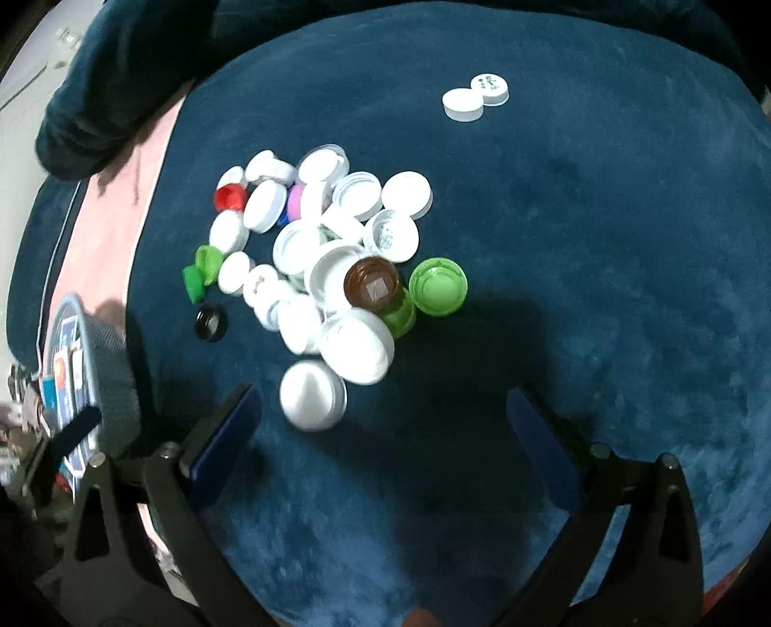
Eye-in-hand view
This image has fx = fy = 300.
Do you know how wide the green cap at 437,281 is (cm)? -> Close to 3.0 centimetres.
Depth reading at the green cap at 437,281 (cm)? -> Somewhere near 15.1 centimetres.
